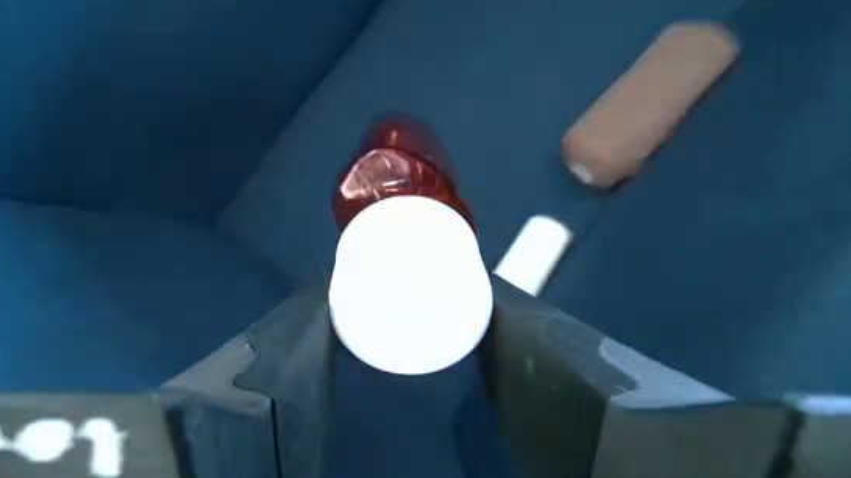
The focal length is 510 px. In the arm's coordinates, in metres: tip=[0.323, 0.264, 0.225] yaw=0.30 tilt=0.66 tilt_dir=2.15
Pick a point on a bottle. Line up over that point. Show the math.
Bottle: at (411, 289)
Spot straight below the gripper: (411, 297)
Gap right in the picture: about 0.003 m
Gap up in the picture: about -0.001 m
Picture right, in the arm's axes = (cos(yaw), sin(yaw)) = (cos(0.30), sin(0.30)) = (0.955, 0.296)
Picture up, in the arm's axes = (-sin(yaw), cos(yaw)) = (-0.296, 0.955)
Move = gap right * picture right + gap up * picture up = 0.003 * (0.955, 0.296) + (-0.001) * (-0.296, 0.955) = (0.003, 0.000) m
Goal = tip + move = (0.323, 0.264) + (0.003, 0.000) = (0.326, 0.264) m
Length of the move = sqrt(0.003^2 + 0.000^2) = 0.003 m
Already lined up (within 0.02 m)? 0.003 < 0.02, so yes
